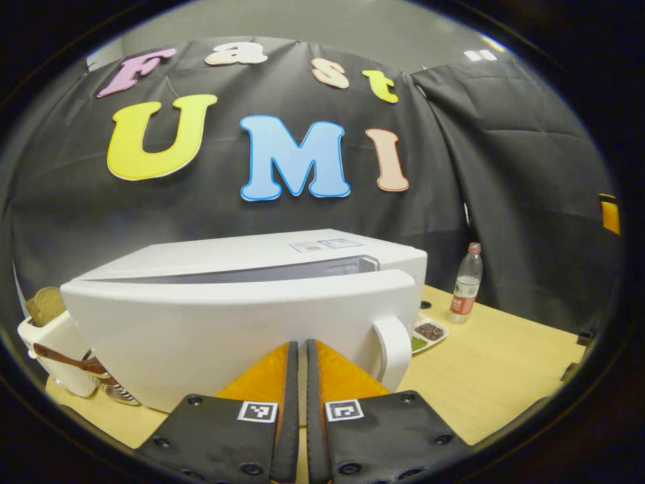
Checking: how far is point x=453, y=357 from my camera right now?
Answer:
34.0 cm
How far apart, point to point, are point x=334, y=248 and point x=403, y=185?
Answer:
71.7 cm
What is the Euclidean distance between point x=453, y=357 and point x=302, y=92?
Answer:
104.2 cm
Tell me the distance from the viewpoint to point x=188, y=382.
Answer:
12.9 cm
Compute the depth of point x=334, y=248 in camera coordinates.
Answer:
28.5 cm
which of point x=302, y=92 and point x=179, y=170 does the camera see from farther away
Answer:
Point x=302, y=92
